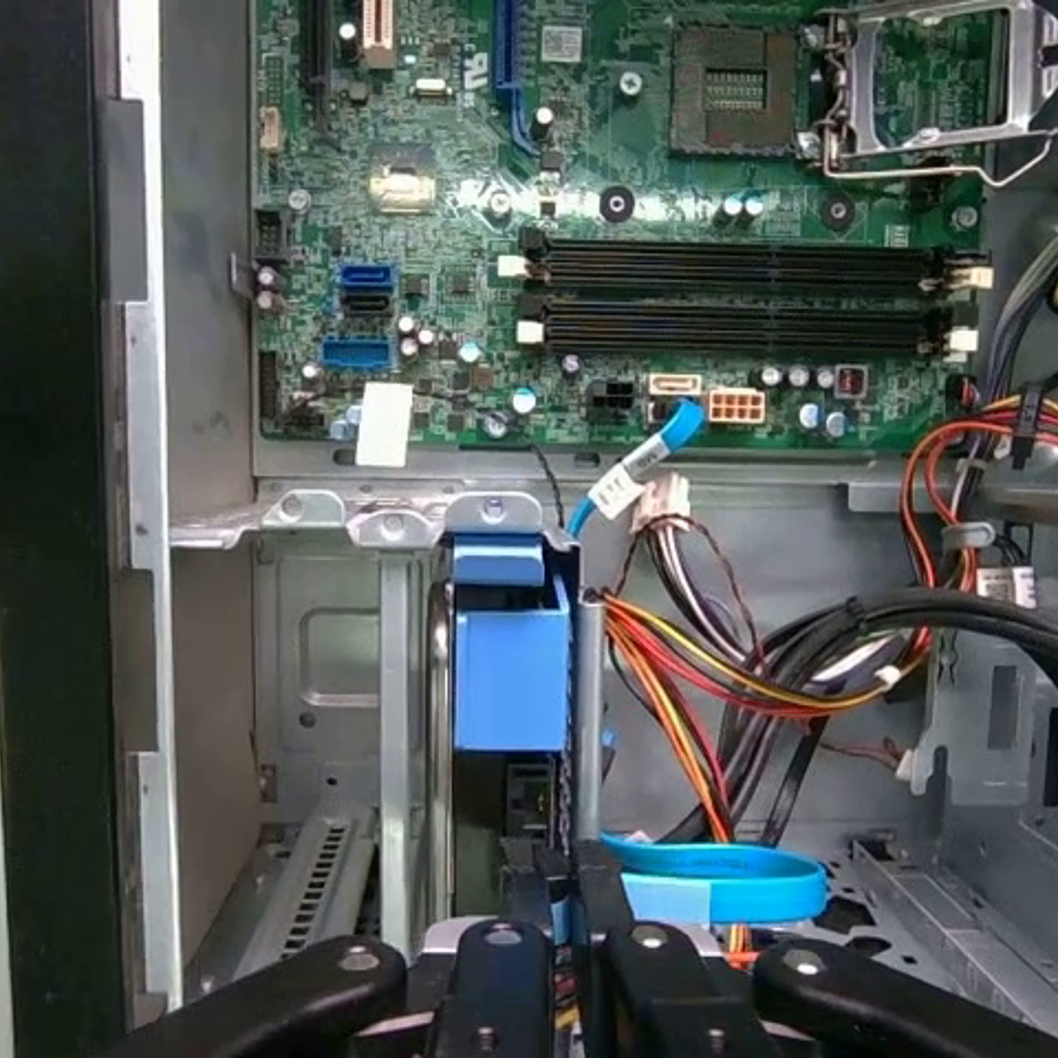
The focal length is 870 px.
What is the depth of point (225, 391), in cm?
26.9
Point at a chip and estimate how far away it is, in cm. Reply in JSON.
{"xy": [732, 76], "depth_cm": 28.8}
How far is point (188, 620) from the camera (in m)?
0.24
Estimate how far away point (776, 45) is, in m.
0.29
